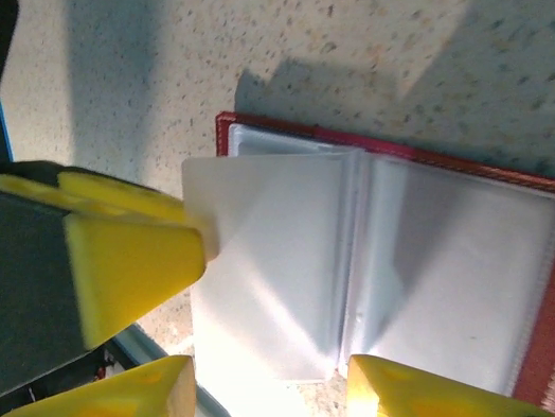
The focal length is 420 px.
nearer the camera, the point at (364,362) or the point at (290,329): the point at (364,362)
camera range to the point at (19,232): 4 inches
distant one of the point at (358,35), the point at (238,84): the point at (238,84)
